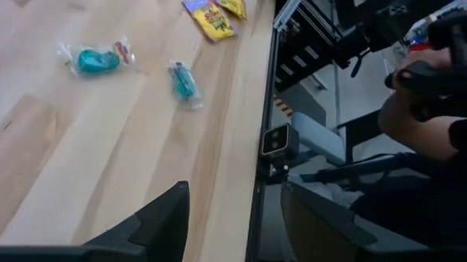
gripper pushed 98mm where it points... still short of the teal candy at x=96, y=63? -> yes
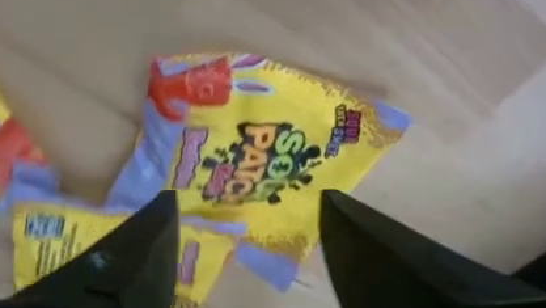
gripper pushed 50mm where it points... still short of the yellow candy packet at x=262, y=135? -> no
